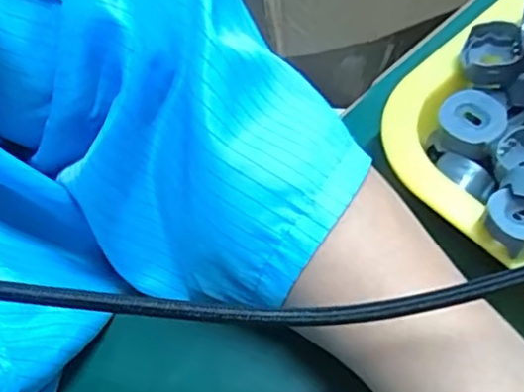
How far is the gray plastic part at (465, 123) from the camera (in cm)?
26.9
